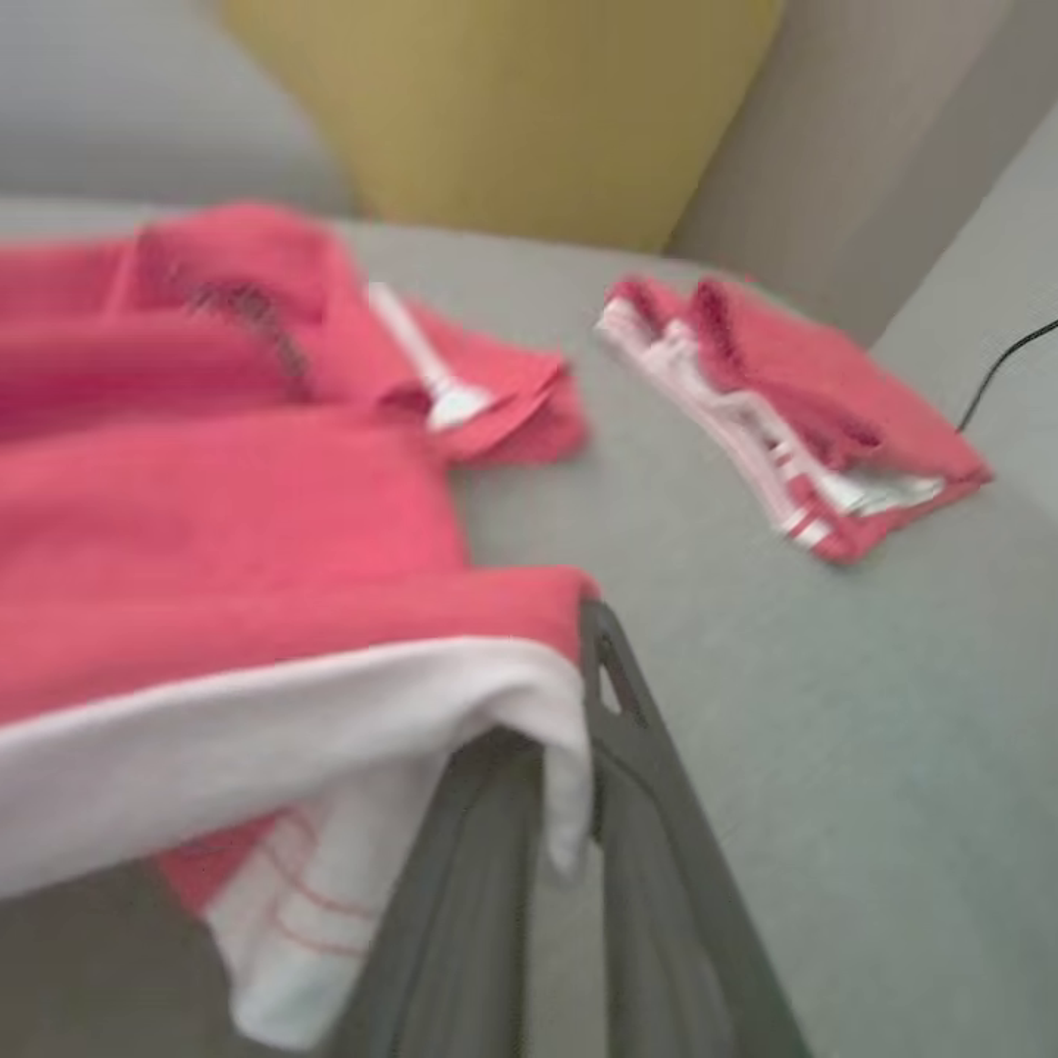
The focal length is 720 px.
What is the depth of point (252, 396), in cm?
19.0
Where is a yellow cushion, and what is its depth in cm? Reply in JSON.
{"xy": [520, 115], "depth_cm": 52.6}
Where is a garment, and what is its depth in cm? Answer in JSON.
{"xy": [847, 453], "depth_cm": 31.0}
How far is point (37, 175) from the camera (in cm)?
39.4
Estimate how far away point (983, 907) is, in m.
0.23
